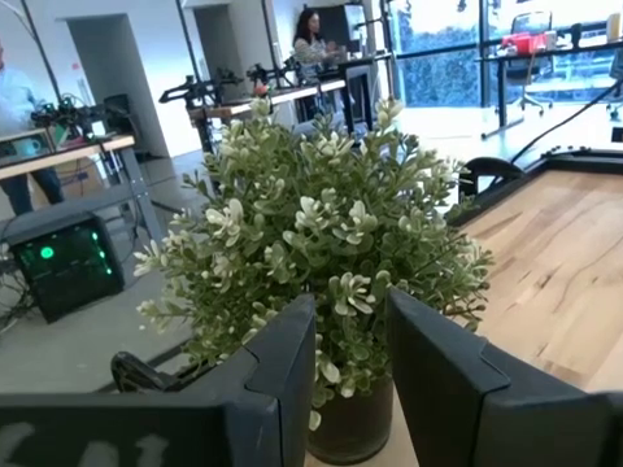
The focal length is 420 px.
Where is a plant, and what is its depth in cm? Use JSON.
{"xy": [323, 226], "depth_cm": 17.9}
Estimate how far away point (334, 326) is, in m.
0.19
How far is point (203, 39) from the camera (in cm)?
426.8
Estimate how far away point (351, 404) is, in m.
0.25
